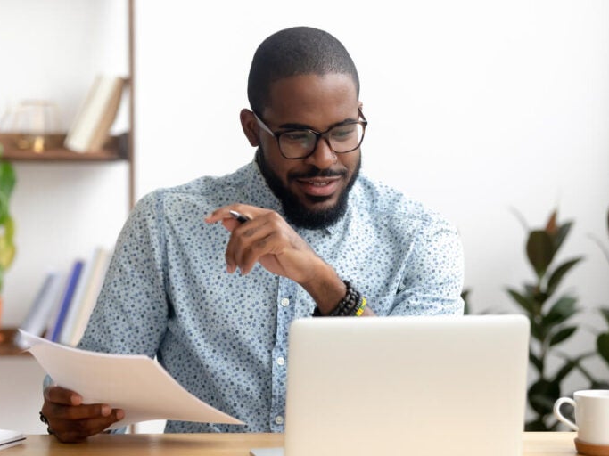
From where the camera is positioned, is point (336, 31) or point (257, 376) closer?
point (257, 376)

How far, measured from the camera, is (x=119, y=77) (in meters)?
2.87

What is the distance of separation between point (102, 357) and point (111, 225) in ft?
5.78

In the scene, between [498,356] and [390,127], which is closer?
[498,356]

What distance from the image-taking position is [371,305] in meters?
1.82

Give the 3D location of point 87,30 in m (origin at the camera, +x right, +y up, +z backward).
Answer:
(-0.63, 0.58, -3.02)

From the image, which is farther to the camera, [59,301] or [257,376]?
[59,301]

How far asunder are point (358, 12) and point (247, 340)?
1.58 m

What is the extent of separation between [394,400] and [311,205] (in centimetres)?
71

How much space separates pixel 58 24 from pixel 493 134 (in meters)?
1.33

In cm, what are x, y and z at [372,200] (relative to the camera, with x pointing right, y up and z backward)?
(13, 5, -196)

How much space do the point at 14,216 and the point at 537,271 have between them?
1519 mm

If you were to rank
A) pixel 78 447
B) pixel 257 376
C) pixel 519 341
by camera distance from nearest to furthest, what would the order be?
pixel 519 341, pixel 78 447, pixel 257 376

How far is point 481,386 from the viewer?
114cm

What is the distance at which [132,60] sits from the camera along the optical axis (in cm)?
283

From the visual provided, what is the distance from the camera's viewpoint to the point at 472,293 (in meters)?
3.12

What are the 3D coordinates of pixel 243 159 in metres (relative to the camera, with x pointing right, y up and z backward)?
(-0.18, 0.20, -3.07)

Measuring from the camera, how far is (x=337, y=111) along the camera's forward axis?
5.75 ft

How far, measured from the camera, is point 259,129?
189 cm

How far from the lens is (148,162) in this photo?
306cm

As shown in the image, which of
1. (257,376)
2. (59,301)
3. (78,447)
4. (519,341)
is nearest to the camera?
(519,341)

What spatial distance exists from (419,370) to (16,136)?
2112 millimetres

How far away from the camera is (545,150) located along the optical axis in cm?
313
